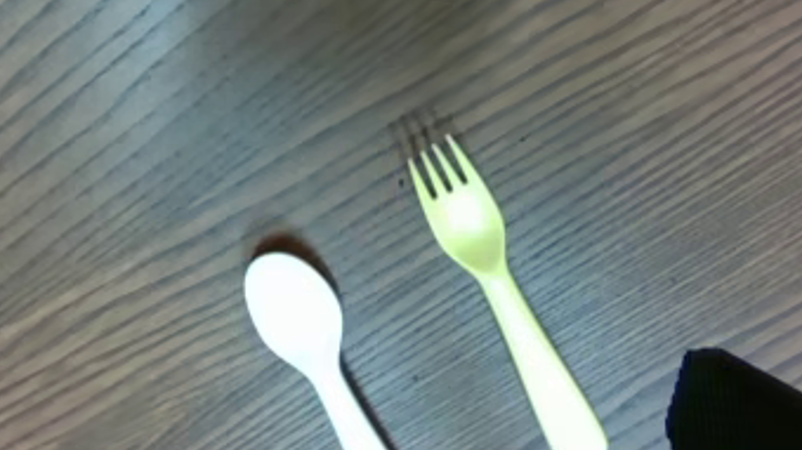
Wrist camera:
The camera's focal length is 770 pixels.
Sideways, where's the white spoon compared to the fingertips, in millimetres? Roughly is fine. That's 4 mm to the left.
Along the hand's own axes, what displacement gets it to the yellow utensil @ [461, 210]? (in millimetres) You'd move 60 mm to the right, 79 mm down and 170 mm forward.
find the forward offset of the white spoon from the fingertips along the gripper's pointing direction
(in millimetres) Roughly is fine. 164 mm or so.
